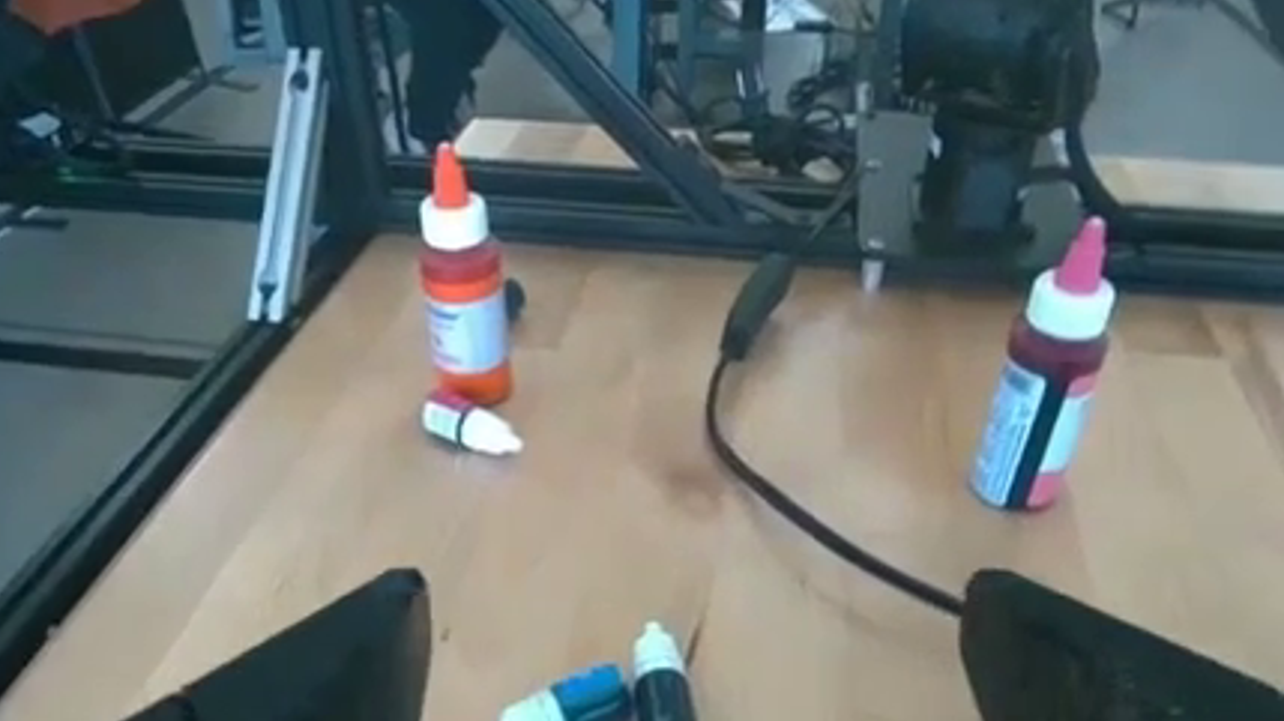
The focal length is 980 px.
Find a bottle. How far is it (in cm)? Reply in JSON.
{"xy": [1058, 339], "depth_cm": 34.6}
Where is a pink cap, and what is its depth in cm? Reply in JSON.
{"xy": [1078, 273], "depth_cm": 33.6}
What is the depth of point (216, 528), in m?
0.392
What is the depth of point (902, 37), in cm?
48.9
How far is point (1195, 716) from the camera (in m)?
0.071
